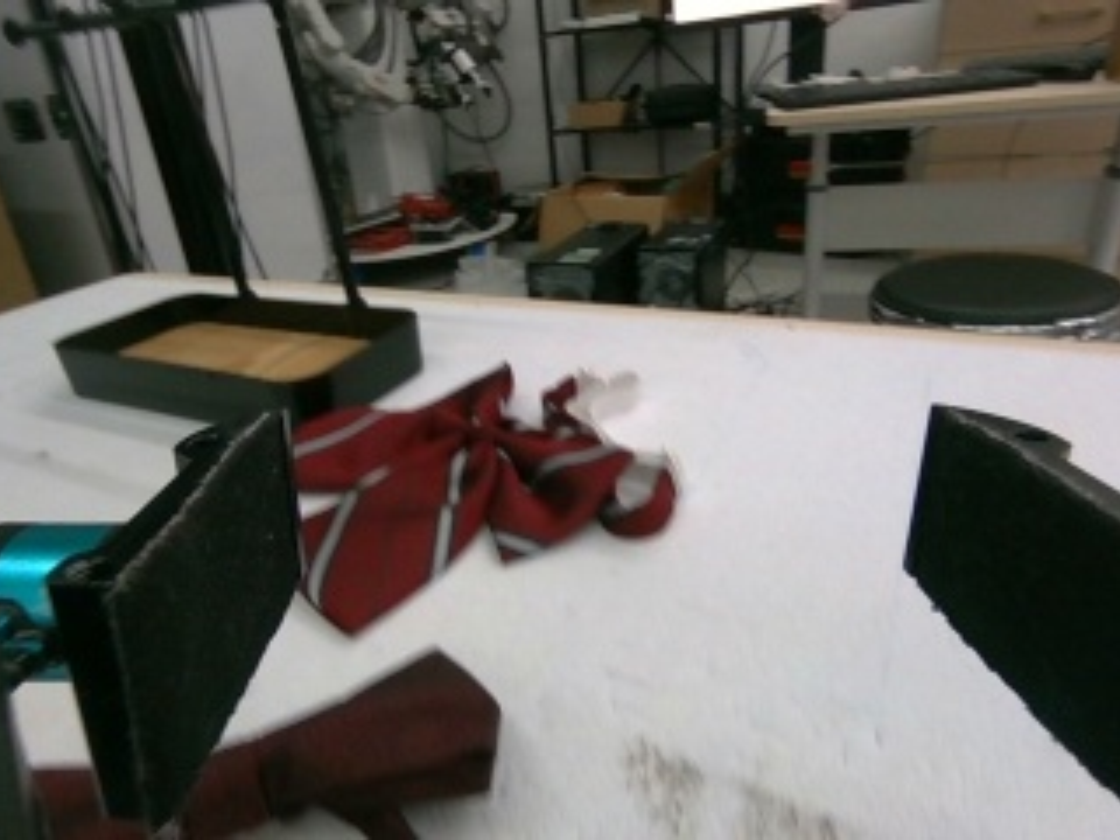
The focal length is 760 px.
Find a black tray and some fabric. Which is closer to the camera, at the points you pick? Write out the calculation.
Black tray: pixel (208, 393), depth ≈ 36.2 cm
Fabric: pixel (439, 470), depth ≈ 28.7 cm
Comparison: 28.7 < 36.2
Answer: fabric
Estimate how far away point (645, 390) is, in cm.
35.6
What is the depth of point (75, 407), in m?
0.411
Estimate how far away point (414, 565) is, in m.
0.246
